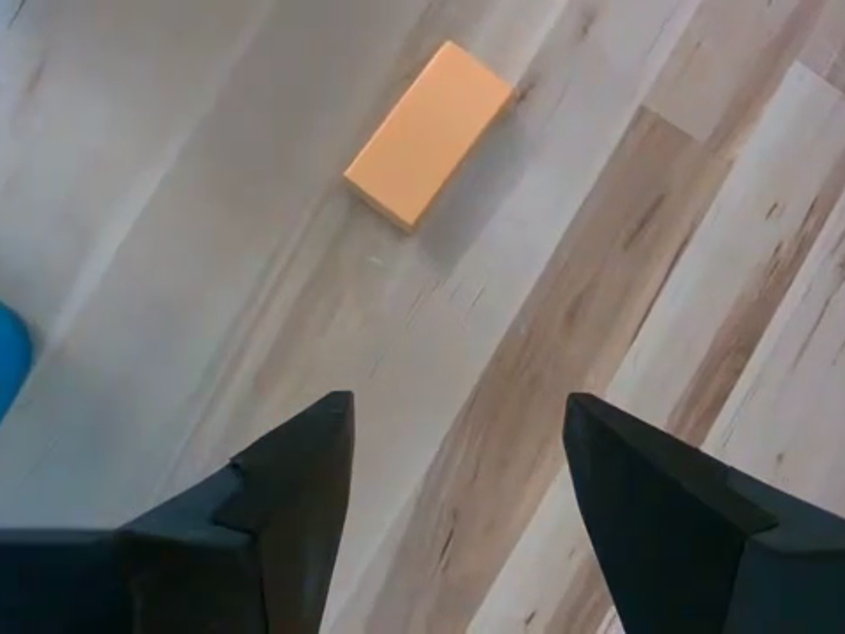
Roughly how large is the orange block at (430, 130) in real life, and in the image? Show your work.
Actual size: about 6.1 cm
Opposite edges: (374, 207), (480, 64)
Apparent size = sqrt((480 - 374)^2 + (207 - 64)^2) = 178 px
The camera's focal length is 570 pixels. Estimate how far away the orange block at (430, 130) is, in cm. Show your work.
Depth = focal length * actual size / apparent size = 570 * 6.1 / 178 = 19.5 cm
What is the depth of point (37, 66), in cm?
19.5
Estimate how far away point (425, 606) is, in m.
0.20
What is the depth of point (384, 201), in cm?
19.2
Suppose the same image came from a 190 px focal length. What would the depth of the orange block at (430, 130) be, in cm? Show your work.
Depth = focal length * actual size / apparent size = 190 * 6.1 / 178 = 6.5 cm
